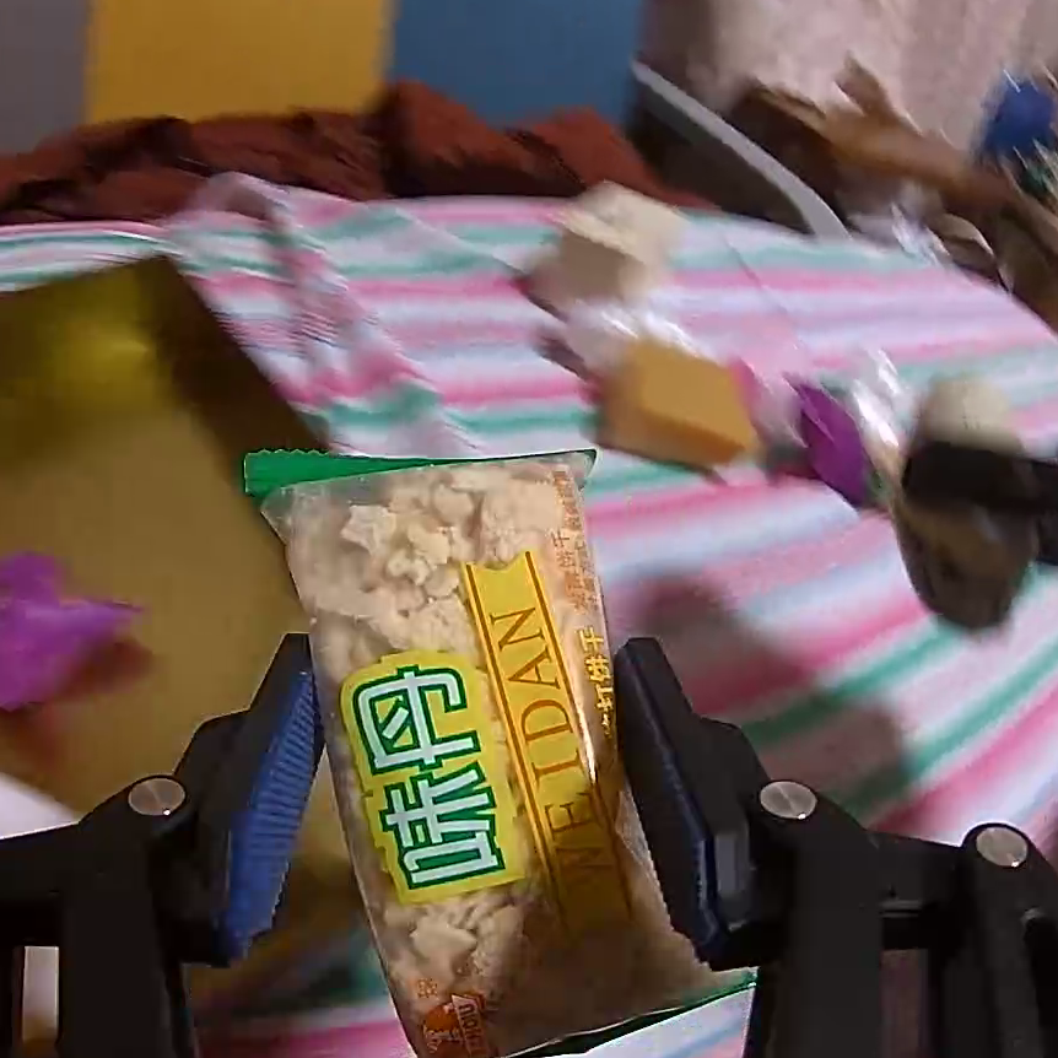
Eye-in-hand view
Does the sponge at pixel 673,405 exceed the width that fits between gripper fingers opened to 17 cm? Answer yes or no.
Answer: No.
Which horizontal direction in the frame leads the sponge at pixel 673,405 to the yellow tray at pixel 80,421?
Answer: Left.
